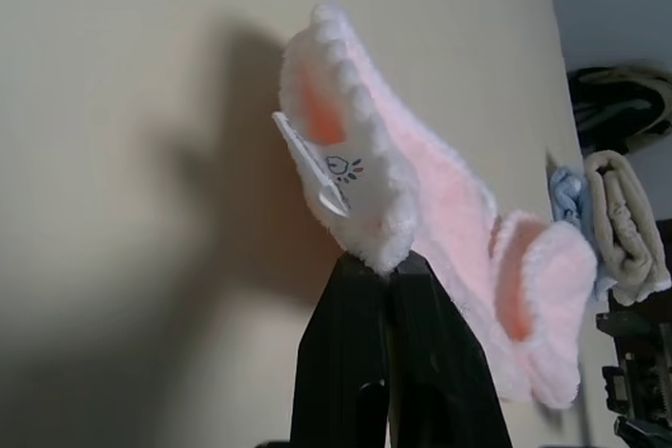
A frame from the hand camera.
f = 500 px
Is the small label nearer the camera than the beige towel, or is it the reverse?

Closer: the small label

Please estimate how far the beige towel at pixel <629, 243> lies from the small label at pixel <330, 194>.

I'd say 20.9 inches.

need width of the beige towel

I'd estimate 2.5 inches.

wondering how long the beige towel is

It measures roughly 6.5 inches.

